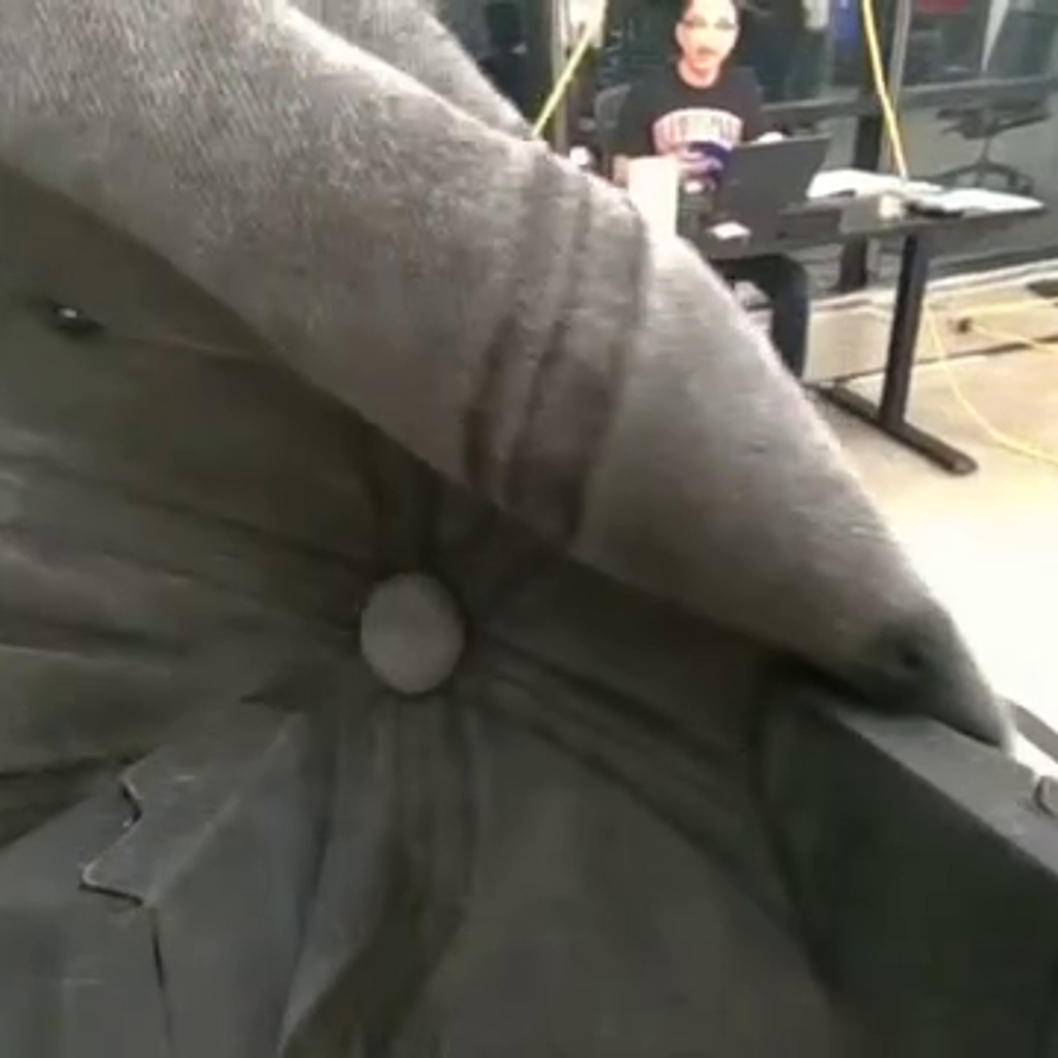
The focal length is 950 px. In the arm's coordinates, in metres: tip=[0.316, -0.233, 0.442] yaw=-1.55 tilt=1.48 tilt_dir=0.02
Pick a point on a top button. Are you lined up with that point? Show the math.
Top button: at (409, 627)
Going straight down, the gripper lands at: (563, 691)
Gap right in the image ≈ -0.016 m
Gap up in the image ≈ 0.000 m
Image right, in the arm's axes = (cos(yaw), sin(yaw)) = (cos(-1.55), sin(-1.55)) = (0.021, -1.000)
Image up, in the arm's axes = (-sin(yaw), cos(yaw)) = (1.000, 0.021)
Move = gap right · image right + gap up · image up = -0.016 · (0.021, -1.000) + 0.000 · (1.000, 0.021) = (0.000, 0.016) m
New position = tip + move = (0.316, -0.233) + (0.000, 0.016) = (0.316, -0.217) m
Distance to move = √(0.000² + 0.016²) = 0.016 m
Lined up (within 0.02 m)? 0.016 < 0.02, so yes
